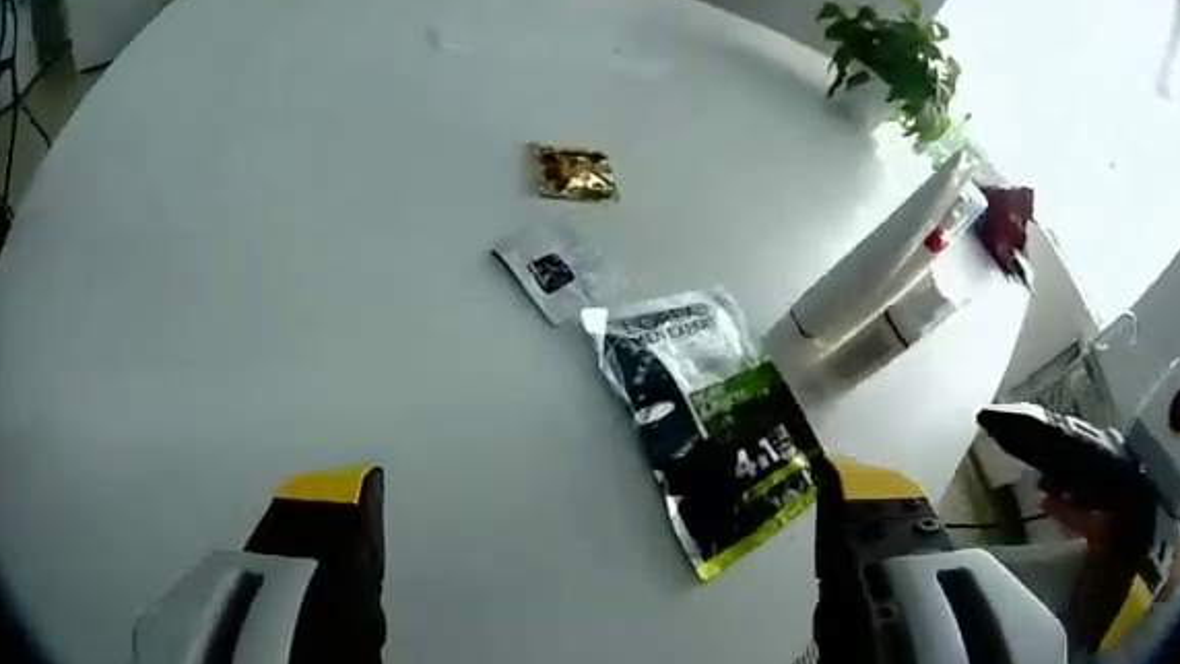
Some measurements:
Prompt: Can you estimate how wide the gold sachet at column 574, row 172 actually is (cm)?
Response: 6.3cm

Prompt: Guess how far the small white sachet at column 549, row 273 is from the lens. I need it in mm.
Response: 262mm

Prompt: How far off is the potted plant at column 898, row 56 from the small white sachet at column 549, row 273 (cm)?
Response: 88.3cm

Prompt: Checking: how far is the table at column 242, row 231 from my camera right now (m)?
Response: 0.198m

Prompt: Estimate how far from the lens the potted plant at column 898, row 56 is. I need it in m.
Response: 0.667m

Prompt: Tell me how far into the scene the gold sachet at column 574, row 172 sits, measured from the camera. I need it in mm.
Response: 331mm

